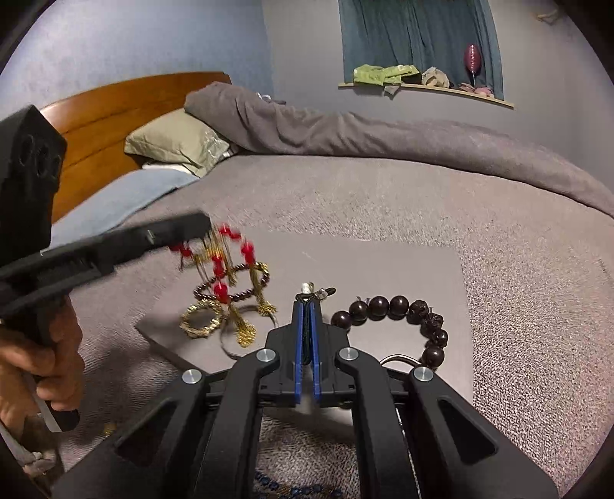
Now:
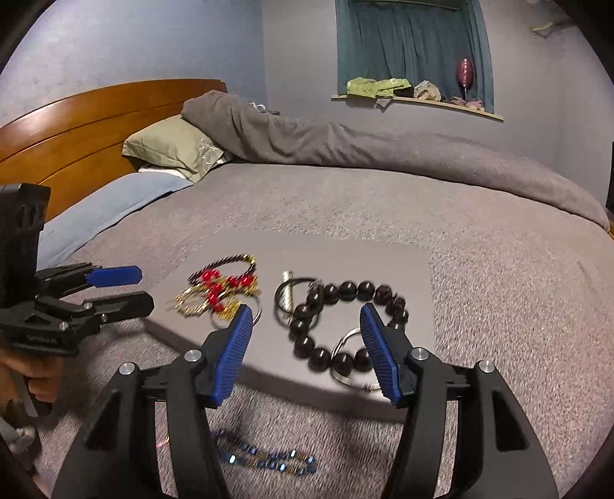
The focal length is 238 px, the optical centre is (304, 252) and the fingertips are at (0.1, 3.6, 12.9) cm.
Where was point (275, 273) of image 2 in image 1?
[293, 283]
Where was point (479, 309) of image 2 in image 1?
[511, 318]
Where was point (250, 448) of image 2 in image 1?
[270, 483]
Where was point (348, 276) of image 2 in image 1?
[376, 289]
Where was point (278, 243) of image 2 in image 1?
[295, 246]
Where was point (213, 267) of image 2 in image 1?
[222, 277]
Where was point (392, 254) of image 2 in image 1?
[421, 259]
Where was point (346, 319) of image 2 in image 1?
[377, 341]
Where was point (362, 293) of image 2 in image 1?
[394, 310]
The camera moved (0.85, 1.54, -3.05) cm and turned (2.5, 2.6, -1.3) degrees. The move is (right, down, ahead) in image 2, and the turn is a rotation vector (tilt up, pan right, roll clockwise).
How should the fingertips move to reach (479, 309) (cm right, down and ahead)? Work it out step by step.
Match in image 1: (511, 318)
Lens distortion: too large to triangulate
Depth ≈ 19.3 cm
Right of the camera ≈ 18.3 cm
Down from the camera ≈ 6.0 cm
From the fingertips = (right, down, depth) − fingertips = (18.3, 6.0, 19.3) − (0.1, 3.6, 12.9) = (18.2, 2.4, 6.4) cm
Would closing now pinch that exact spot? no
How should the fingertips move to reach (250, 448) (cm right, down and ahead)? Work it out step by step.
Match in image 1: (270, 483)
Lens distortion: too large to triangulate
Depth ≈ 11.7 cm
Right of the camera ≈ -3.7 cm
Down from the camera ≈ 13.4 cm
From the fingertips = (right, down, depth) − fingertips = (-3.7, 13.4, 11.7) − (0.1, 3.6, 12.9) = (-3.8, 9.8, -1.2) cm
Would closing now pinch that exact spot? no
